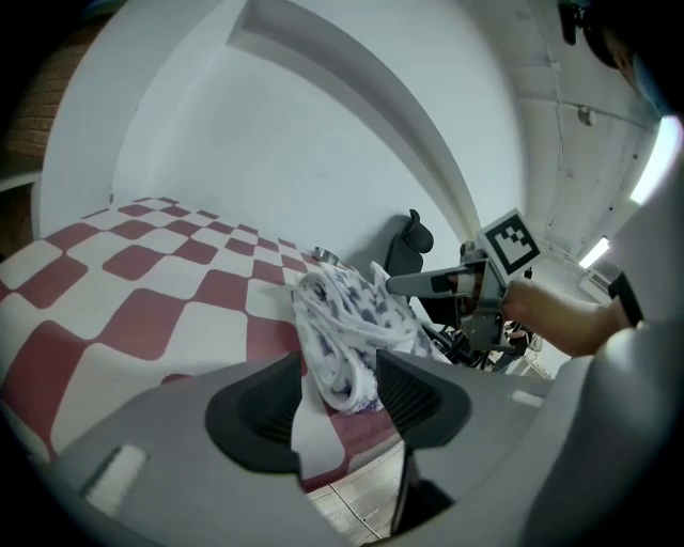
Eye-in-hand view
Estimate how far the surface at (235, 230) lies from the surface at (404, 402) in the physical scene. I need it in centimeters. A rough figure will do.
Answer:
51
How far back from the lens is the surface at (329, 353)? I need it in centimeters. A rough figure will do.
Answer:
16
Work out whether the surface at (325, 358) or the surface at (235, 230) is the more distant one.
Answer:
surface at (235, 230)
How far is the surface at (226, 208) from where the picture was taken? I need it in centimeters. A rough figure will do.
Answer:
46
Is it more than 64 cm from the camera to the surface at (441, 187)? True or false?
Answer:
true
